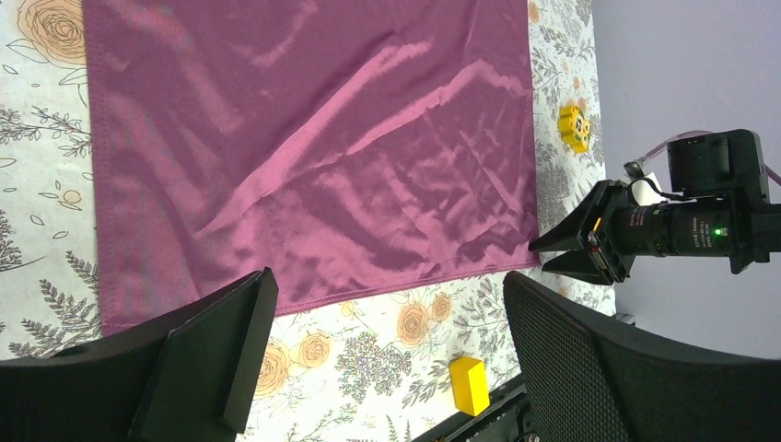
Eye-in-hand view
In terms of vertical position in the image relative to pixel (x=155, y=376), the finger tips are further up.
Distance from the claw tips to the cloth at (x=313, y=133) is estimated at 19.9 centimetres.
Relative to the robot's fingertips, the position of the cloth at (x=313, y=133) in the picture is higher.
